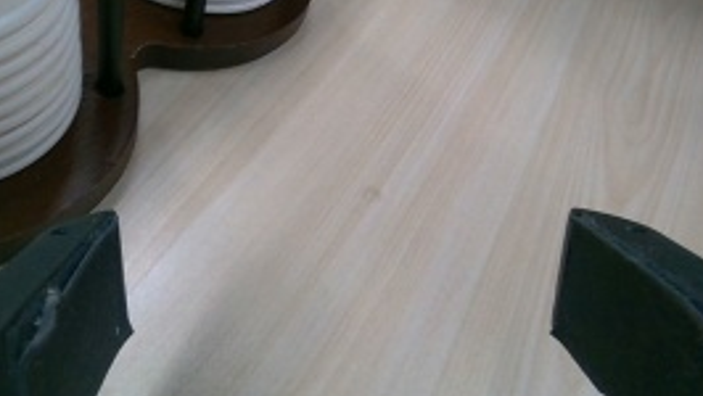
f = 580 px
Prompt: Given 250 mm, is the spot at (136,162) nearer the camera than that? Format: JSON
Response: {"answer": true}

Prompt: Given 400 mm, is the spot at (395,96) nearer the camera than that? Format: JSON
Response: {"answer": true}

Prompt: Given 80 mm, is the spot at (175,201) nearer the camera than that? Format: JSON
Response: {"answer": false}

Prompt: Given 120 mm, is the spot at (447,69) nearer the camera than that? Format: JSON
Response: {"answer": false}

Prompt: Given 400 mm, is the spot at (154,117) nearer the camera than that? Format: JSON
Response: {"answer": true}

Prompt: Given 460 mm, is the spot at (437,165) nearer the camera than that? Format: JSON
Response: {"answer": true}

